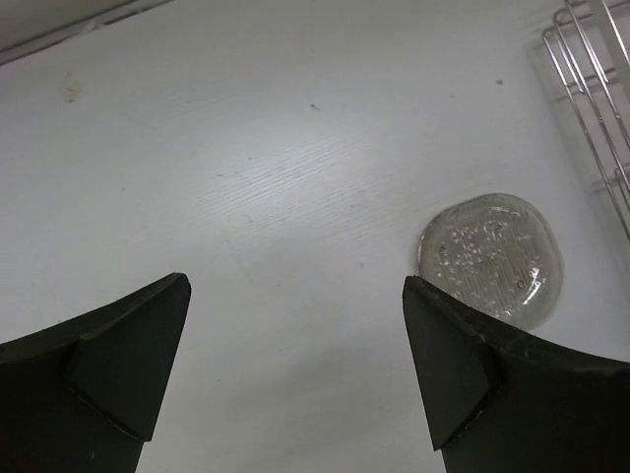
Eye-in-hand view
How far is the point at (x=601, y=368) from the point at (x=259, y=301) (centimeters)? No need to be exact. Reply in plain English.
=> The straight-line distance between the point at (x=601, y=368) and the point at (x=259, y=301) is 36 centimeters.
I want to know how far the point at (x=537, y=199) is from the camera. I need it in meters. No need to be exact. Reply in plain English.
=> The camera sees the point at (x=537, y=199) at a depth of 0.41 meters.
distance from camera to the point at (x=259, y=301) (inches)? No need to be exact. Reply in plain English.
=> The point at (x=259, y=301) sits 16 inches from the camera.
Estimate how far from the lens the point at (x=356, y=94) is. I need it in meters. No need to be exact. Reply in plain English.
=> The point at (x=356, y=94) is at a depth of 0.42 meters.
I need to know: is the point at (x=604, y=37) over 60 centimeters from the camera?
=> No
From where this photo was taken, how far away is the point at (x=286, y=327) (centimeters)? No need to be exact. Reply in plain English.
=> The camera sees the point at (x=286, y=327) at a depth of 41 centimeters.
